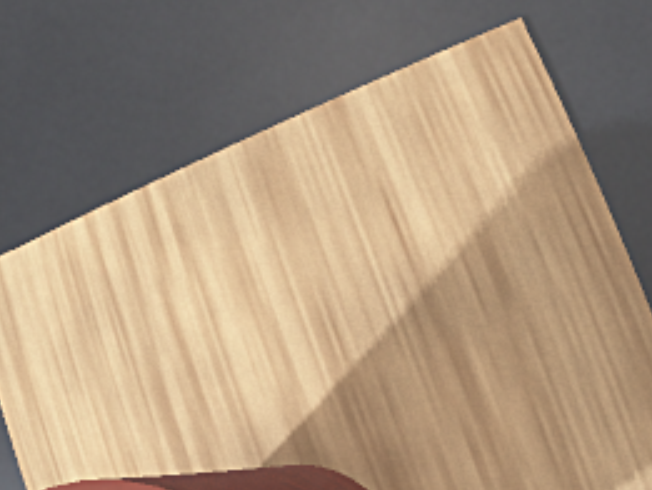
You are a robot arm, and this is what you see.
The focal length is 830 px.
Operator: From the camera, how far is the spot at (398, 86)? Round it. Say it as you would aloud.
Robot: Twenty-four centimetres.
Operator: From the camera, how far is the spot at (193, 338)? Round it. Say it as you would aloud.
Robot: Twenty-five centimetres.
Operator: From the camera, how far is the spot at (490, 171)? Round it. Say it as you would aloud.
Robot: Twenty-three centimetres.
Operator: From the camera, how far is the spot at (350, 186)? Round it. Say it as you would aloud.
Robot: Twenty-four centimetres.
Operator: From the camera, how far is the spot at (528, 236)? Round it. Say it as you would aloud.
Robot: Twenty-two centimetres.
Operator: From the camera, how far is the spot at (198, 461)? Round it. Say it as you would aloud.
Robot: Twenty-four centimetres.
